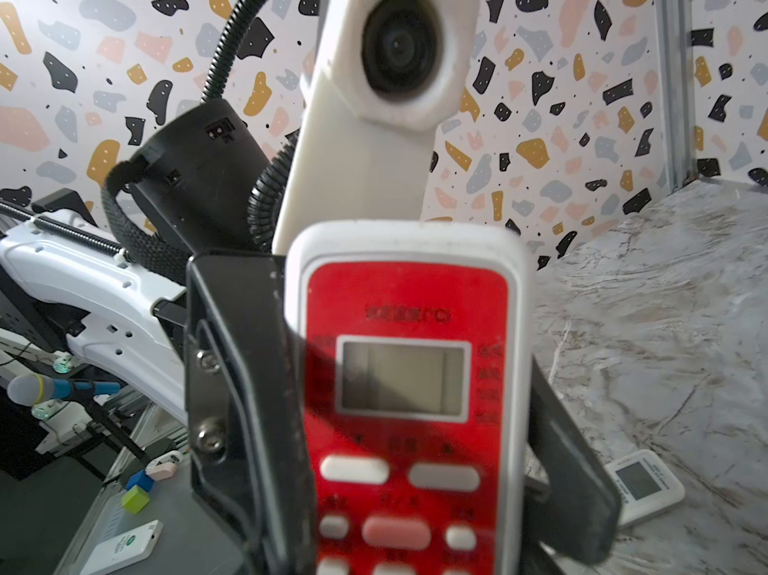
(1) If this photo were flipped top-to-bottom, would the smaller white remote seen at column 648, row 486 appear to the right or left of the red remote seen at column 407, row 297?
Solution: right
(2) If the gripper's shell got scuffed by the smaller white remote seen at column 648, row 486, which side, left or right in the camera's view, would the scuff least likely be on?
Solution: left
